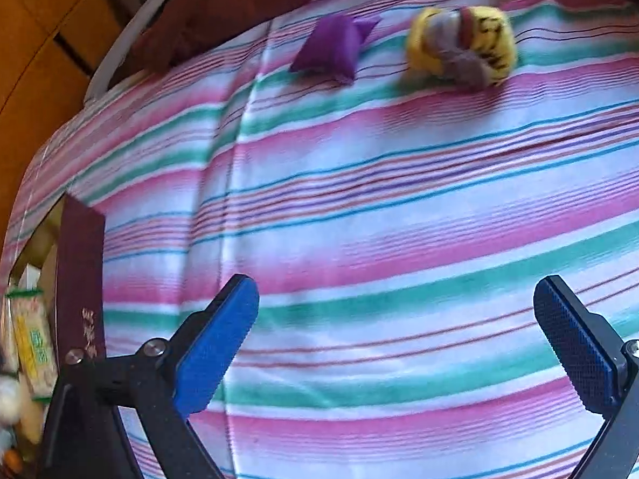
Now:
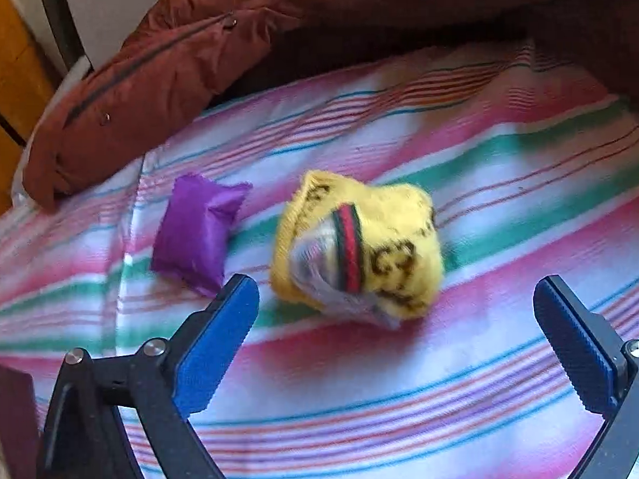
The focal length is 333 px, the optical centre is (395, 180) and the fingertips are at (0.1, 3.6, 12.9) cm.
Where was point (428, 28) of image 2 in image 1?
out of view
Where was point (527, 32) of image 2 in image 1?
out of view
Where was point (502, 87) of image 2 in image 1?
out of view
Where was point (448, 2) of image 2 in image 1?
out of view
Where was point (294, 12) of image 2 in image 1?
out of view
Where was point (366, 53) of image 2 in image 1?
out of view
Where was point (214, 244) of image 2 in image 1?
[353, 49]
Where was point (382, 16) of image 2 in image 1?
out of view
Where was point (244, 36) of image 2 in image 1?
out of view
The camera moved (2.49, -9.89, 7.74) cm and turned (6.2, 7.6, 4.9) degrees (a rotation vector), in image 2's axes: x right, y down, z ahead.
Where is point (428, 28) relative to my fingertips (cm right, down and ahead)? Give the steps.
Match in image 1: out of view, so can't triangulate
Estimated depth ≈ 20.4 cm
Right of the camera ≈ 2.1 cm
Down from the camera ≈ -10.1 cm
Offset = (right, down, depth) − fingertips = (2.1, -10.1, 20.4) − (0.1, 3.6, 12.9) = (2.0, -13.7, 7.5) cm
Between the fingers? no
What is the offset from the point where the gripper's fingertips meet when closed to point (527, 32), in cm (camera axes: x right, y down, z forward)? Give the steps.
Match in image 1: out of view, so can't triangulate
Estimated depth ≈ 20.6 cm
Right of the camera ≈ 9.3 cm
Down from the camera ≈ -10.5 cm
Offset = (right, down, depth) − fingertips = (9.3, -10.5, 20.6) − (0.1, 3.6, 12.9) = (9.2, -14.1, 7.7) cm
Between the fingers? no
